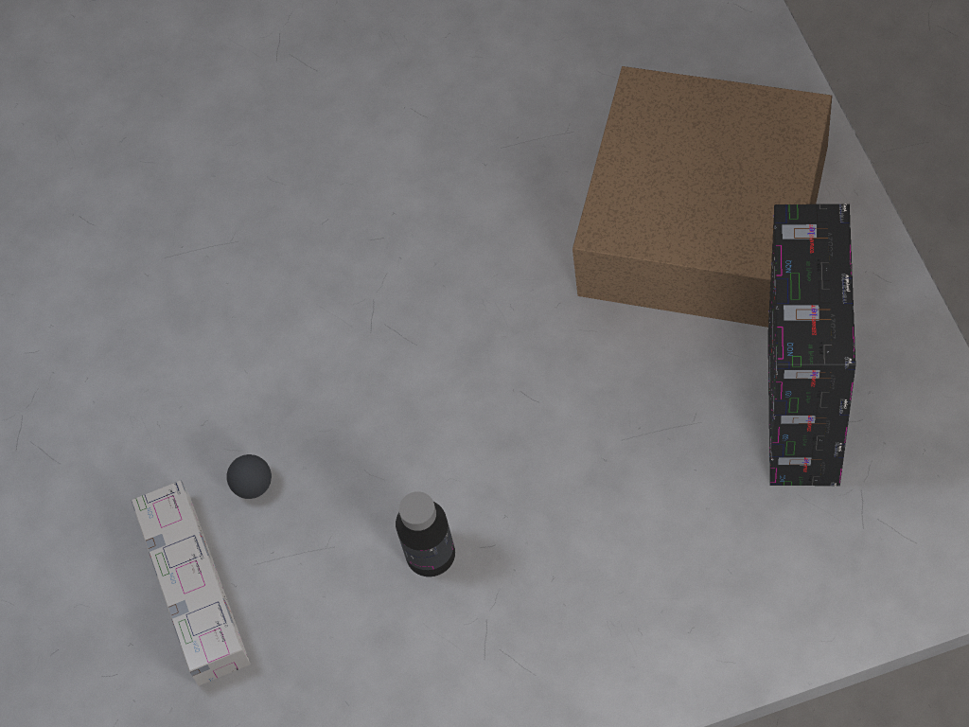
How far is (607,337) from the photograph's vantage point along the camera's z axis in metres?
1.82

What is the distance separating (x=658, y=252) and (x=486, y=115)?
290 mm

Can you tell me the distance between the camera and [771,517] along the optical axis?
1712mm

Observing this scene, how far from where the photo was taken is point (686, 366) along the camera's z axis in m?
1.79

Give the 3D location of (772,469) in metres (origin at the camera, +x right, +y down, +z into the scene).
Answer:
(0.248, 0.091, 1.698)

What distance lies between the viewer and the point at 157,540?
1.72m

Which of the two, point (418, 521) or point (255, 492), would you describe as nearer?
point (418, 521)

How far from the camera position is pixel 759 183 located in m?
1.78

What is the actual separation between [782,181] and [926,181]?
3.917 ft

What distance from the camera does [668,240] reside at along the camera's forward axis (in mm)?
1763

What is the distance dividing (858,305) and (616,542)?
0.32 m

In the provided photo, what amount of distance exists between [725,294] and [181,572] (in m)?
0.54

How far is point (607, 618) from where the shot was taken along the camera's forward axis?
66.19 inches

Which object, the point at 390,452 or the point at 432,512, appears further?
the point at 390,452

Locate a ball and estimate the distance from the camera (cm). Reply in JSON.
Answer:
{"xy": [249, 476], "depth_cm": 174.1}

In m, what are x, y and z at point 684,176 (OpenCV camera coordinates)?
(0.182, -0.170, 1.796)

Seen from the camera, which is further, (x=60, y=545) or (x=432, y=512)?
(x=60, y=545)

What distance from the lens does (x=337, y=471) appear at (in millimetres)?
1776
